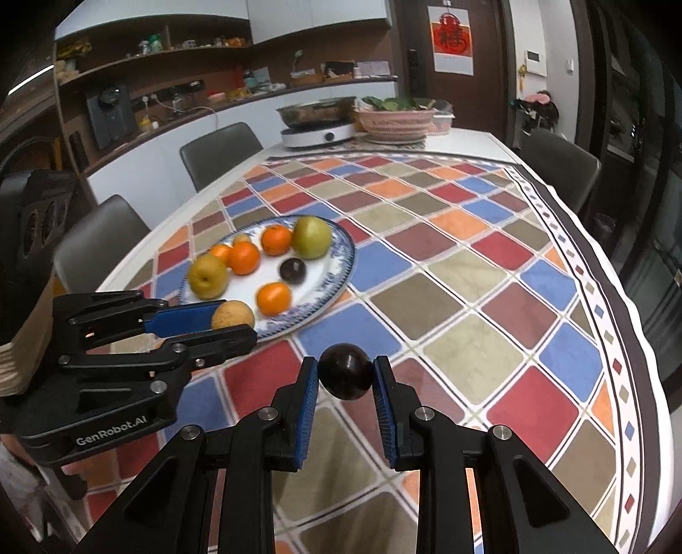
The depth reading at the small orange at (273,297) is 23.3 cm.
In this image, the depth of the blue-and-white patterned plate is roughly 26.8 cm.
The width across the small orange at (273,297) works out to 3.3 cm.
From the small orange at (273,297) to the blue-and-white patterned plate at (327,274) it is 6.4 cm.
